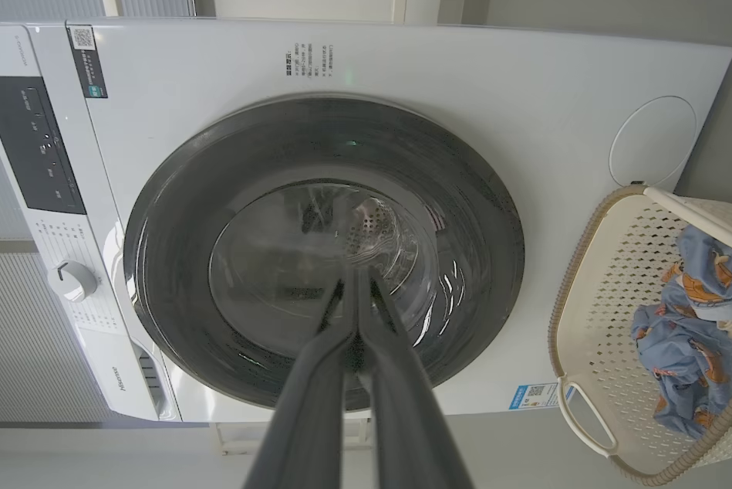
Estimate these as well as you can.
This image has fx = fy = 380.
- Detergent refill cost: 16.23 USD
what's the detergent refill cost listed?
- The detergent refill costs 16.23 USD.
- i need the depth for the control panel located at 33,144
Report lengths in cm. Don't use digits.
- thirty-nine centimetres
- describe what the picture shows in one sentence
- A sideways view of a white front-loading washing machine with its round door shut, a gripper in front of it, and a cream basket holding blue and orange patterned fabric.
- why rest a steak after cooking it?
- So it keeps its juices
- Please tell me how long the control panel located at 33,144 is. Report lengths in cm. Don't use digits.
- fifteen centimetres
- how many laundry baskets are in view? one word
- One
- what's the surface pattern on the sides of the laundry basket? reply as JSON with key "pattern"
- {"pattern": "rows of small holes"}
